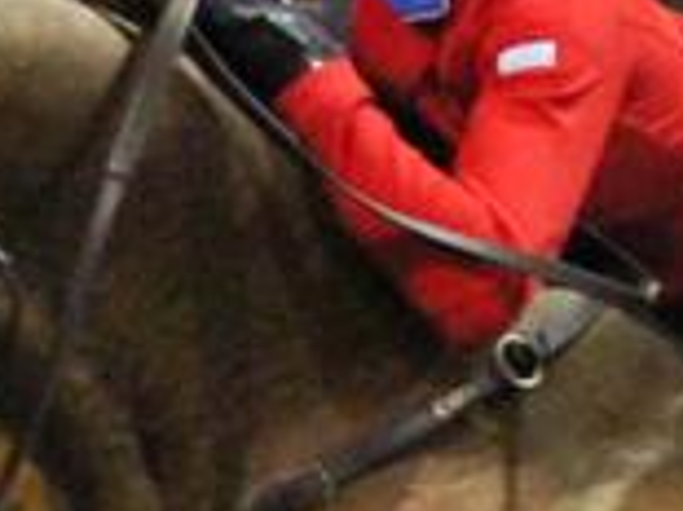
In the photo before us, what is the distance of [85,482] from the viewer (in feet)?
25.2

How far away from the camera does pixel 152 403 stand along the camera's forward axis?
766 cm

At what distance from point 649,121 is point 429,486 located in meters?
0.35

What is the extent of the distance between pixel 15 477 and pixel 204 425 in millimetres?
158

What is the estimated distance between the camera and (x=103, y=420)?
25.1ft

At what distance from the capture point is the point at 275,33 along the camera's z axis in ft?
25.0

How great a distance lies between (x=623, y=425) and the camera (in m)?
7.68

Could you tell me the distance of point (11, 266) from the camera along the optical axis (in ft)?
24.7

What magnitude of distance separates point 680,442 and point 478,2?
40cm

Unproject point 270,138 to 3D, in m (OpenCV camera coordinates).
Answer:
(-0.05, -0.09, 7.67)

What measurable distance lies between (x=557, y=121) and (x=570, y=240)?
605 millimetres

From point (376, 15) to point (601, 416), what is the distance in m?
0.35

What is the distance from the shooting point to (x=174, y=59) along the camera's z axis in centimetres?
757

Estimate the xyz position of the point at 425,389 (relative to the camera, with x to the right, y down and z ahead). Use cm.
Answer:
(6, 10, 765)

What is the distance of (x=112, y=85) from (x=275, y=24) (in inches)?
5.3

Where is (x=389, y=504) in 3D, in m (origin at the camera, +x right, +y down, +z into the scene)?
(0.04, 0.18, 7.52)

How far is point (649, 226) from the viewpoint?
25.8ft

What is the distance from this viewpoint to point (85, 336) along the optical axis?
758 cm
